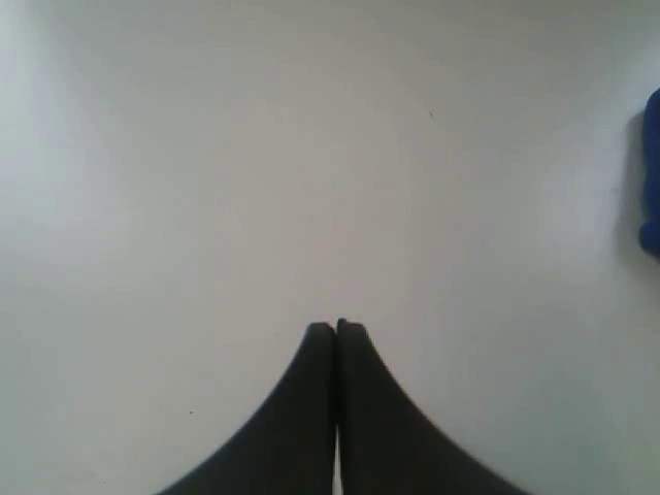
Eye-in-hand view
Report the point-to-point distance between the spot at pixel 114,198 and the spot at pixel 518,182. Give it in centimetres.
The spot at pixel 114,198 and the spot at pixel 518,182 are 28.1 cm apart.
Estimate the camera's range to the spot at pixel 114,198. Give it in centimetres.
From the lens, the spot at pixel 114,198 is about 33.9 cm away.
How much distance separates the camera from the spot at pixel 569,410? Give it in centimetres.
The spot at pixel 569,410 has a depth from the camera of 28.9 cm.
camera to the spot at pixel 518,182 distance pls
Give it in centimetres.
As far as I can tell, the spot at pixel 518,182 is 36.9 cm from the camera.
